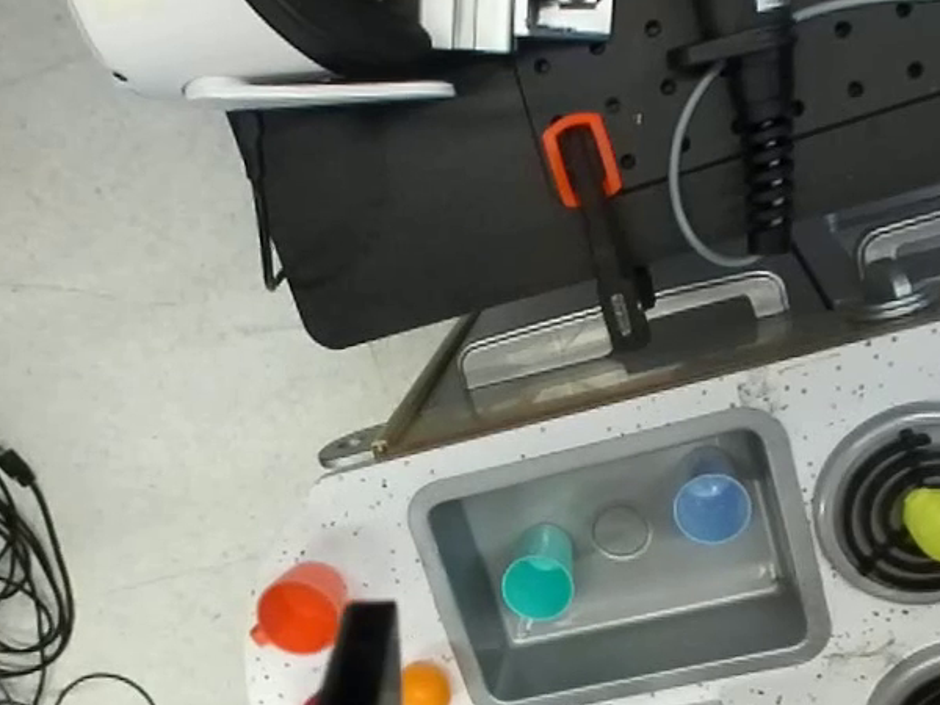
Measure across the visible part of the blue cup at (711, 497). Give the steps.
Actual span ≈ 4.9 cm
Edges: (680, 486), (752, 512)
Span in pixels = sqrt((752 - 680)^2 + (512 - 486)^2) = 77 px
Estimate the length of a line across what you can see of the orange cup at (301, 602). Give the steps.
Actual span ≈ 6.3 cm
Edges: (288, 652), (312, 563)
Span in pixels = sqrt((312 - 288)^2 + (652 - 563)^2) = 92 px
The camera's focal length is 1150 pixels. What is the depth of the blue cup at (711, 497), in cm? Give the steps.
Depth = focal length * actual span / span in pixels = 1150 * 4.9 / 77 = 73.2 cm
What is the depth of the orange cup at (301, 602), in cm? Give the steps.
Depth = focal length * actual span / span in pixels = 1150 * 6.3 / 92 = 78.8 cm
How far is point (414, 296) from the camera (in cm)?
57.7
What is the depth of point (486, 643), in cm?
81.7
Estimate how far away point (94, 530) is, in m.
1.444
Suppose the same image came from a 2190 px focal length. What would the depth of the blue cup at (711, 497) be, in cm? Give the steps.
Depth = focal length * actual span / span in pixels = 2190 * 4.9 / 77 = 139.4 cm
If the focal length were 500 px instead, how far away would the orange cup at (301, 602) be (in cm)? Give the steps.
Depth = focal length * actual span / span in pixels = 500 * 6.3 / 92 = 34.2 cm
